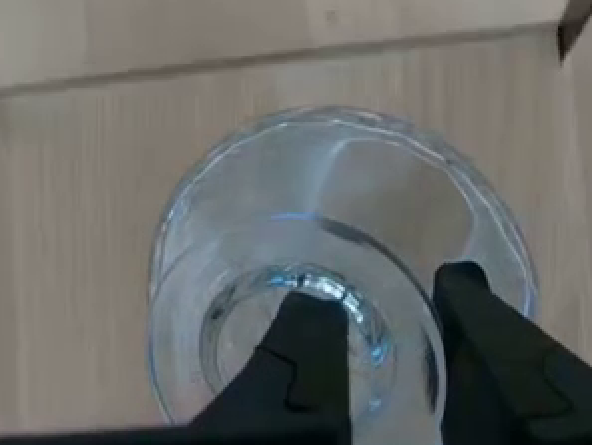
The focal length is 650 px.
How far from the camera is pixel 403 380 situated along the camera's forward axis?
101 millimetres

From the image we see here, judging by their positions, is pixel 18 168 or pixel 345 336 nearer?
pixel 345 336

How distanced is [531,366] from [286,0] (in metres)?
0.204

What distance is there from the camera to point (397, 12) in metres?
0.235

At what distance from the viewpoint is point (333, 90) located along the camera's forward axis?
0.198m

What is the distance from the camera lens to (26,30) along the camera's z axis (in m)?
0.271

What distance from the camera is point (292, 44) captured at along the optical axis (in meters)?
0.244

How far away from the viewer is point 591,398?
6.3 cm

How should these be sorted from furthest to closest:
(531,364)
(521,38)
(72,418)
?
(72,418) → (521,38) → (531,364)

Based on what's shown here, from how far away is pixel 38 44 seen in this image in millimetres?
270

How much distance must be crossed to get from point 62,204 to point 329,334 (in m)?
0.164

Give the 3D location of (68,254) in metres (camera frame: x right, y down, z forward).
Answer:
(-0.076, 0.011, 0.220)

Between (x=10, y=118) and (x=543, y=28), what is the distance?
0.175 meters

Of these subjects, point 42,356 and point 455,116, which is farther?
point 42,356

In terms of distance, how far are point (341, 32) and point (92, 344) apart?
141 millimetres

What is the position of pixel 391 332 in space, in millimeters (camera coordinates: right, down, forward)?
(15, 17, 101)

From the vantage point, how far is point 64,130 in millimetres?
219
